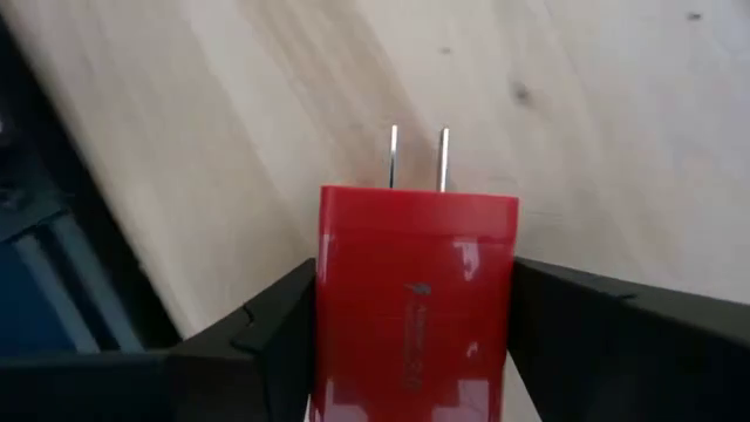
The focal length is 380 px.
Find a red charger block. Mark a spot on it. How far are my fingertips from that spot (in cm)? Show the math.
Where the fingertips would meet: pixel (411, 276), depth ≈ 10.9 cm
Red charger block: pixel (415, 259), depth ≈ 8.3 cm
Ahead = object depth - fingertip depth = 8.3 - 10.9 = -2.6 cm
Right of the fingertips ≈ -0.2 cm
Down from the fingertips ≈ -0.8 cm
Total distance = √(ahead² + right² + down²) = √((-2.6)² + (-0.2)² + (-0.8)²) = 2.7 cm
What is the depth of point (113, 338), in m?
0.114
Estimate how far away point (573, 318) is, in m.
0.067
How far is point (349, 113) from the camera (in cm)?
11.1
